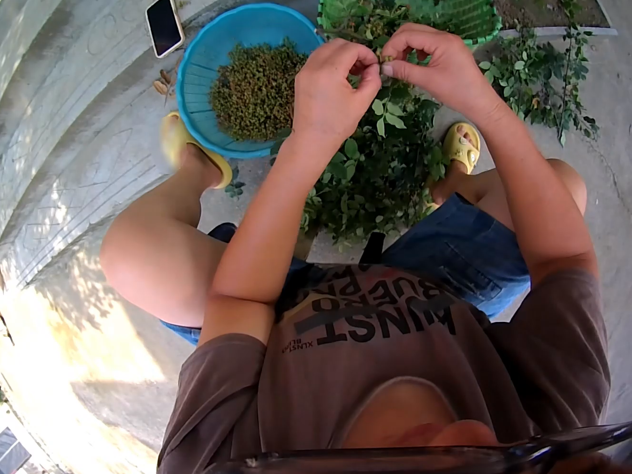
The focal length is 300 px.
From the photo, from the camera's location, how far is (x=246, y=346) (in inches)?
10.21

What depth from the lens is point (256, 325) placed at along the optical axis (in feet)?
0.967

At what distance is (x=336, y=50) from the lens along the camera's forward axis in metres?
0.230

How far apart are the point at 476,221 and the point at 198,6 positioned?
2.290 ft

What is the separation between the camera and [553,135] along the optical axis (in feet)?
2.186

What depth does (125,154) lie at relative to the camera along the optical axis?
0.768 m

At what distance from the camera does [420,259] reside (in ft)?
1.497

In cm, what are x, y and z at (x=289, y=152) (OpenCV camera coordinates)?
(-2.6, -8.3, 28.2)

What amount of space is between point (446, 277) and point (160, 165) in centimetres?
78.2

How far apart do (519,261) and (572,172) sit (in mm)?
145

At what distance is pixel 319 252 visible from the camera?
2.960 ft

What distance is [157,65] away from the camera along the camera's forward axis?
2.002 feet

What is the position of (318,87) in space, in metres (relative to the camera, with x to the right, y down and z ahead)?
(0.002, -0.131, 0.235)

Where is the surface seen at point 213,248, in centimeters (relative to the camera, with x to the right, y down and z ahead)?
(-14.6, 1.7, 40.2)

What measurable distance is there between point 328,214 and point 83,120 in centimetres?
79.4

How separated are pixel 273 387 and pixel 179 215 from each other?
0.939 ft

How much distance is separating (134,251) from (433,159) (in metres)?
0.683

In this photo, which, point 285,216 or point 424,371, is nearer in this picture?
point 424,371

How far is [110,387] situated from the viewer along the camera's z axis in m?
1.451
